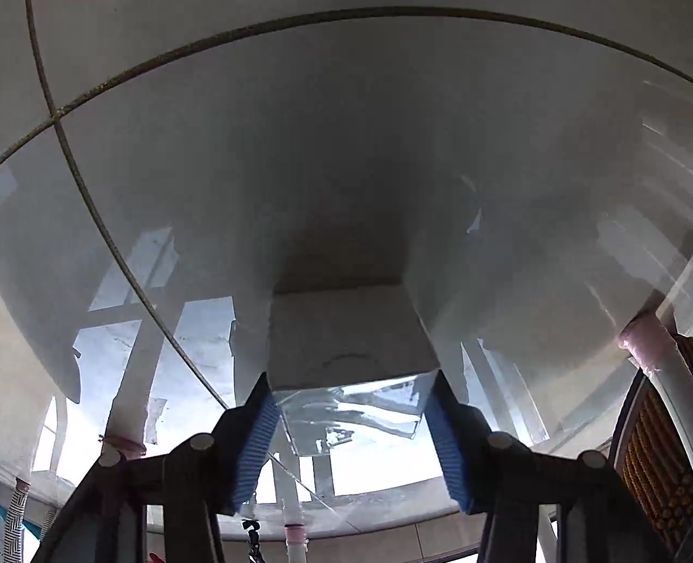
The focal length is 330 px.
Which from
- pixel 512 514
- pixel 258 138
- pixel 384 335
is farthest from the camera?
pixel 384 335

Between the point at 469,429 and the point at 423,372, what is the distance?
0.02 m

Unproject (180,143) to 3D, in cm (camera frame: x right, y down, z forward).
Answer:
(-4.0, -3.4, 6.9)

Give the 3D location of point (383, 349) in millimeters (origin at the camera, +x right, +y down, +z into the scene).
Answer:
(11, 19, 94)

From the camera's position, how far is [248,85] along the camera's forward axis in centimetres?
6.3

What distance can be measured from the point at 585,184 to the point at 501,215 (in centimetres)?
3.6

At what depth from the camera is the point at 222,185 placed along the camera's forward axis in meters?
0.08

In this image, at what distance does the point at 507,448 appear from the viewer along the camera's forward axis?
7.1 centimetres

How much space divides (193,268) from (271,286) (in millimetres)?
26

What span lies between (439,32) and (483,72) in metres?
0.01

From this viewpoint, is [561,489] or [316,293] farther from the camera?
[316,293]

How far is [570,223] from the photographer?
0.10 m

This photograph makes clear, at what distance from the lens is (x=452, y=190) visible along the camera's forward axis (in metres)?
0.09

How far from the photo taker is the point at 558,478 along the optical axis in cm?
5.9

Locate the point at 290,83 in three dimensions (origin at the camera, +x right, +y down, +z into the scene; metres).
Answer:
(-0.012, -0.044, 0.064)

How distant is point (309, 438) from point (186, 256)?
0.242 ft

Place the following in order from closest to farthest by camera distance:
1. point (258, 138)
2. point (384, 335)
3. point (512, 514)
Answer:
point (512, 514) → point (258, 138) → point (384, 335)

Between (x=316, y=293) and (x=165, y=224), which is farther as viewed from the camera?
(x=316, y=293)

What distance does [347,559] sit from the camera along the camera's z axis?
1.867 feet

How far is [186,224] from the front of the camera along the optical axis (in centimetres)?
8.6

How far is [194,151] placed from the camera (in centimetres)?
7.1

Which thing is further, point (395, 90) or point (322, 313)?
point (322, 313)
